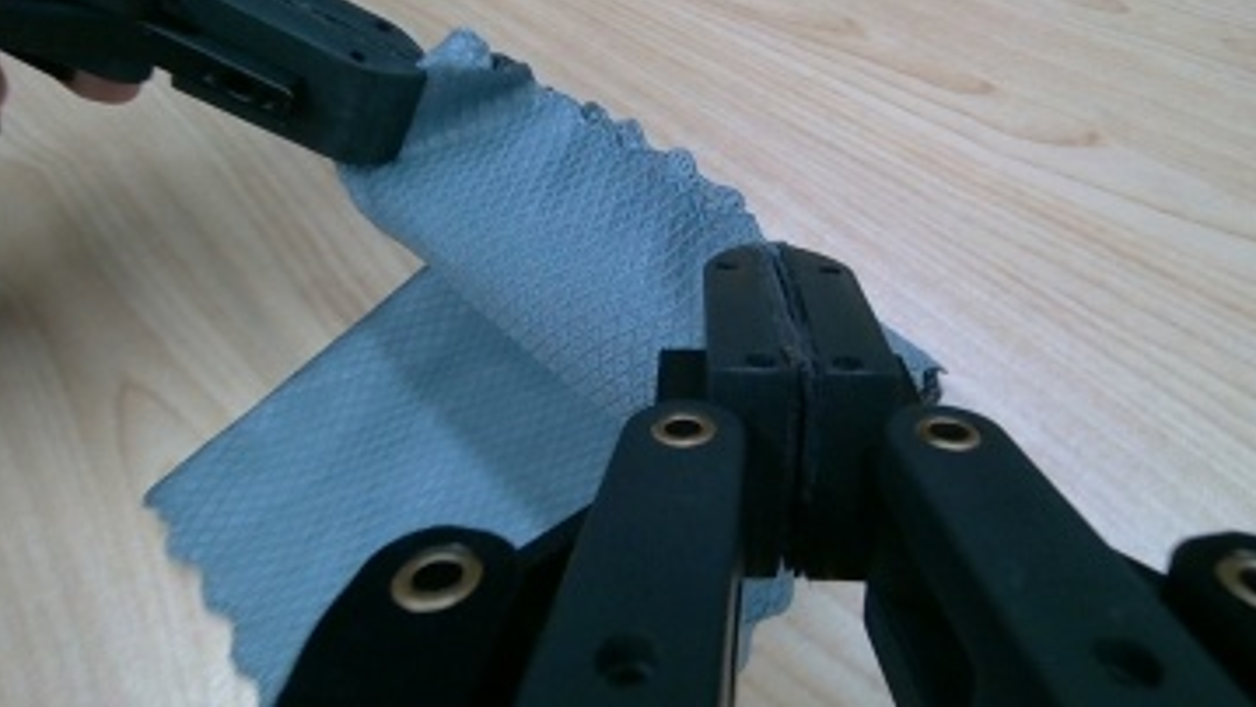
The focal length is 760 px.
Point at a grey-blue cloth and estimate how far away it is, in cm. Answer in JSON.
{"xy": [446, 421], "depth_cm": 17.4}
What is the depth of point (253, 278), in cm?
20.8
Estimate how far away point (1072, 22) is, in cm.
23.6
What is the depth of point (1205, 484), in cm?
15.0
